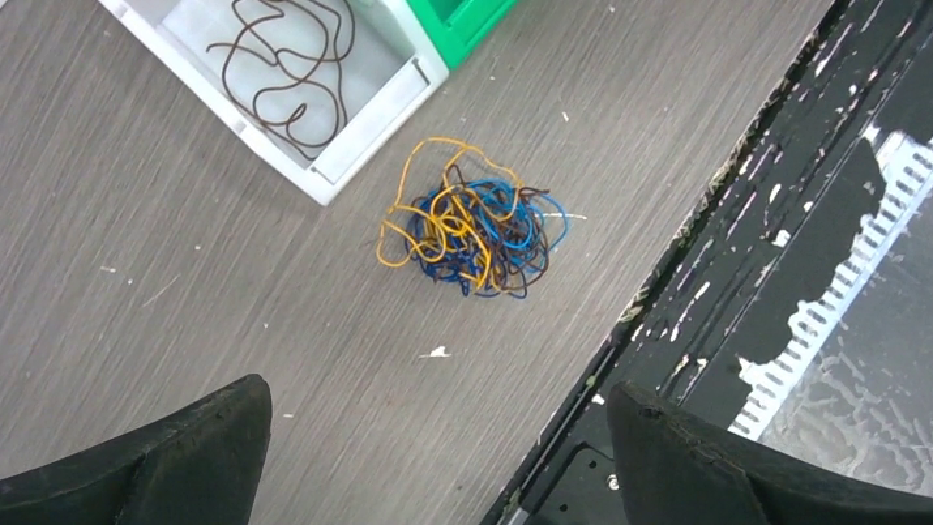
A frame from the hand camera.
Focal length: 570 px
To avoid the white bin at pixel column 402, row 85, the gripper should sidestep right.
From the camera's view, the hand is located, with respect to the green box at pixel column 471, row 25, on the left.
